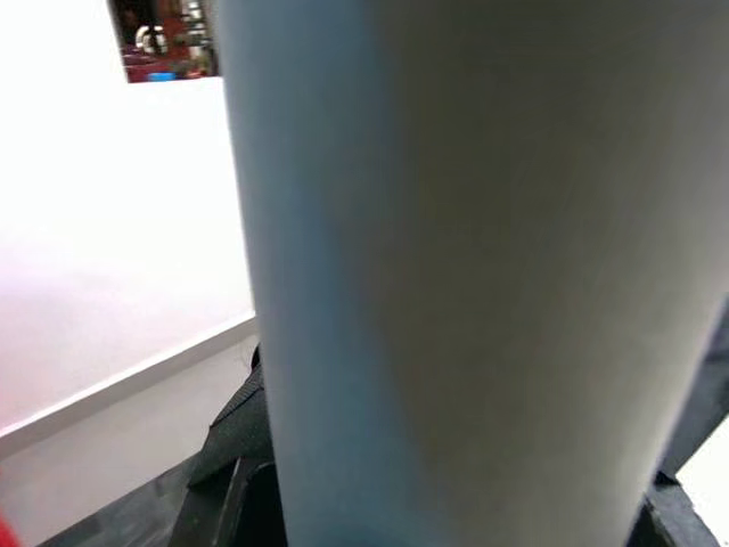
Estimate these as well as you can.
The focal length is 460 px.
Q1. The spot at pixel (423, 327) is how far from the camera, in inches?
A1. 1.8 inches

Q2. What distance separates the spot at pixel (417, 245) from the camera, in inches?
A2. 1.7 inches

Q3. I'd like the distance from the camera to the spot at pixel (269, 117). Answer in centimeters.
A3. 4.4 centimeters

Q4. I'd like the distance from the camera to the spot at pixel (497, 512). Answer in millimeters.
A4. 55 millimeters

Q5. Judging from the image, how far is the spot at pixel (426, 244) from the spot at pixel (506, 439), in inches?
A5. 1.0 inches

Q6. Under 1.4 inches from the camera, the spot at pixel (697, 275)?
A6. nope

